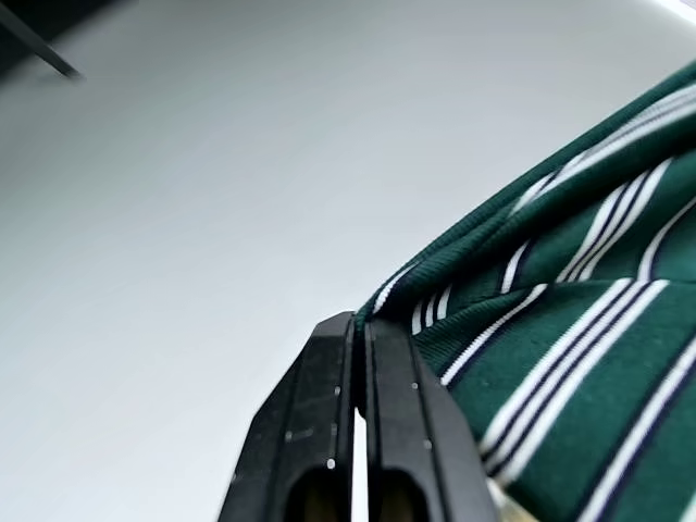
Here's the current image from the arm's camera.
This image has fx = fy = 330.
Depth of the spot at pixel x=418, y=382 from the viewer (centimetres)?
6.5
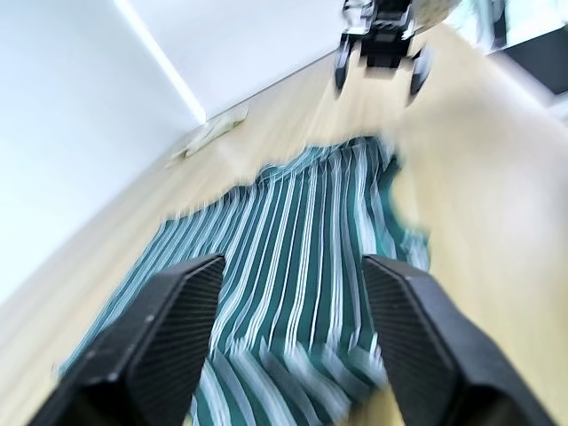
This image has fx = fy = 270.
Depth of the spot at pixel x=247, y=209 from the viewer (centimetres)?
37.1
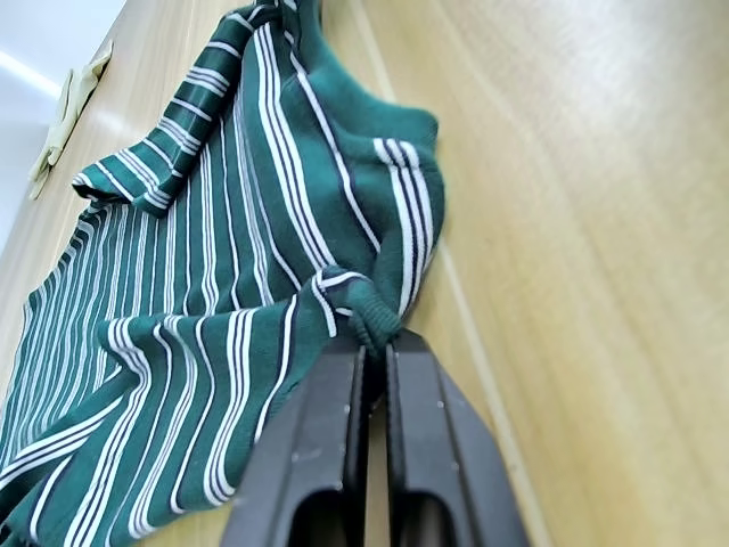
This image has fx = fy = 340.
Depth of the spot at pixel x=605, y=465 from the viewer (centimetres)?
6.9
